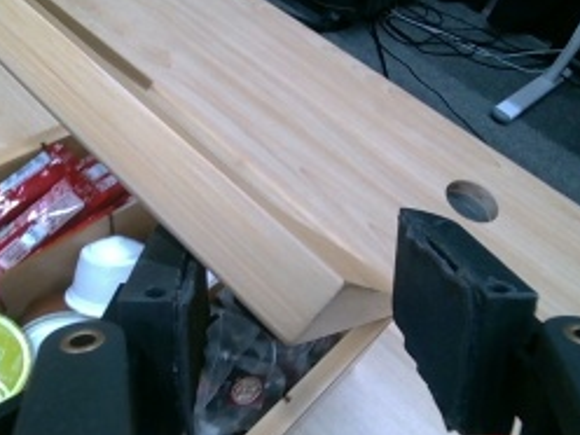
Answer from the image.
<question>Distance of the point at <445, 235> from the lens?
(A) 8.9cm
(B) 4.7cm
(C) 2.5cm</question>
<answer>A</answer>
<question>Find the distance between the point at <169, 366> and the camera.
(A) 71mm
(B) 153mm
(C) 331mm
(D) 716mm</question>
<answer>A</answer>
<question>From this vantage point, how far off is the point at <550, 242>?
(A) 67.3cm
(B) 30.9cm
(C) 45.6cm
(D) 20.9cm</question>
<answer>C</answer>
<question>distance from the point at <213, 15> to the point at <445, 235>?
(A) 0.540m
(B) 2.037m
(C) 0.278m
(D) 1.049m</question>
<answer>A</answer>
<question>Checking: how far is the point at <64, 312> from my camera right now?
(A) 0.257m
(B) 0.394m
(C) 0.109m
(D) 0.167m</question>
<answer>A</answer>
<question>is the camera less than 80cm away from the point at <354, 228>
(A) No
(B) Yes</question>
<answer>B</answer>
